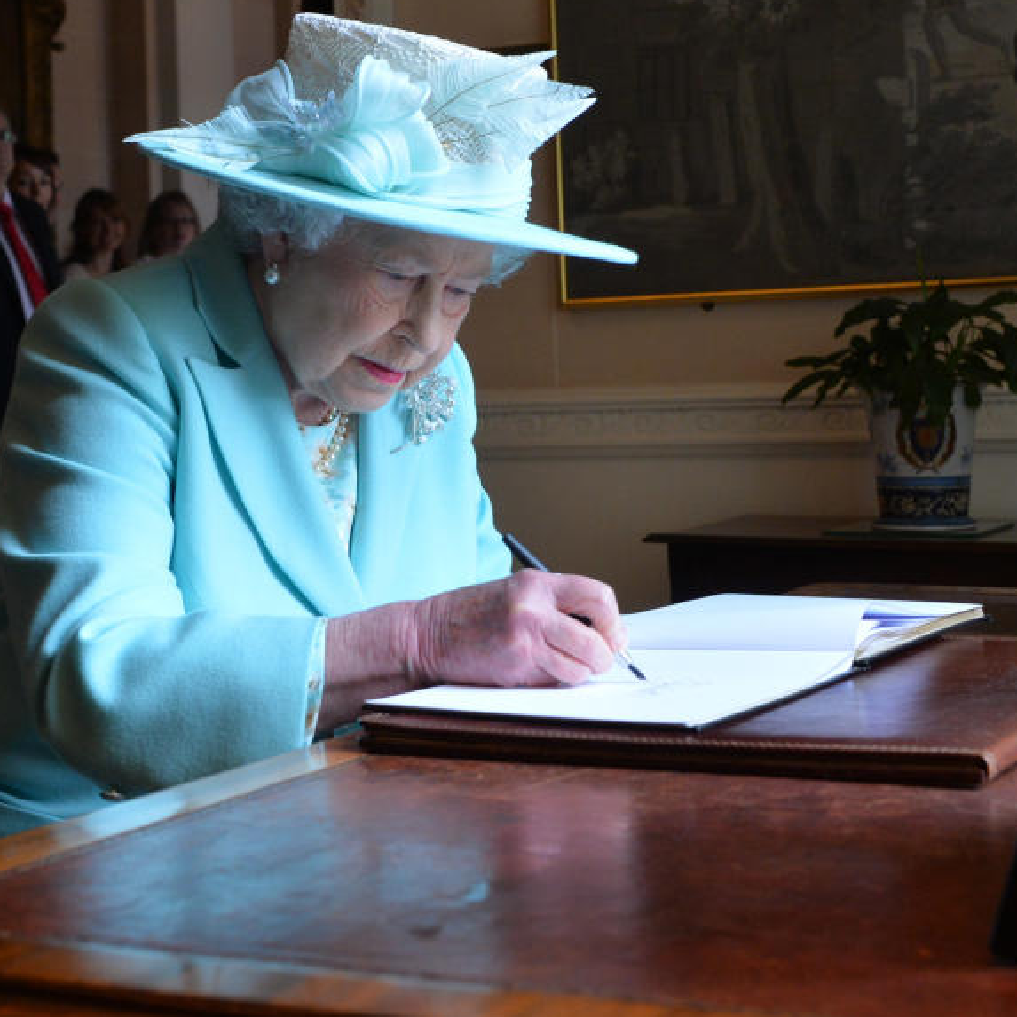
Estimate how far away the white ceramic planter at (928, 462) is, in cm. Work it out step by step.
Endpoints: (885, 398), (885, 526)
Physical size ≈ 27.3 cm
Size in pixels = 526 - 398 = 128 px
Focal length ≈ 1740 px
Depth = focal length × physical size / size in pixels = 1740 × 27.3 / 128 = 371.1 cm
